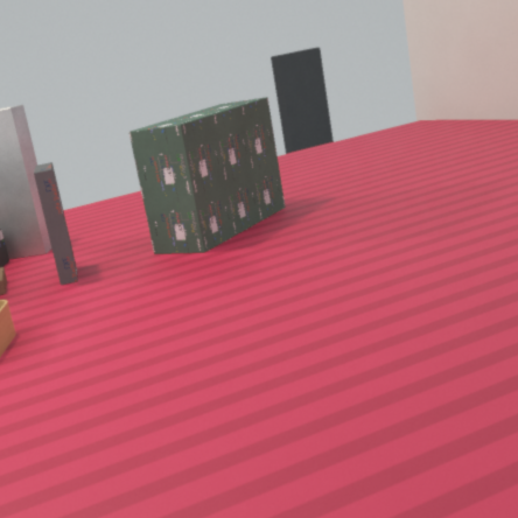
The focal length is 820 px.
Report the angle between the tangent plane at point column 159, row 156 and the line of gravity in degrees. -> 0°
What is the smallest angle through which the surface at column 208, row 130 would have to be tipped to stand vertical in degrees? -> 0°
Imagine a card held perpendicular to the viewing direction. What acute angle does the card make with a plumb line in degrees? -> 15°
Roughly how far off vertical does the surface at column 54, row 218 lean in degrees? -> 0°
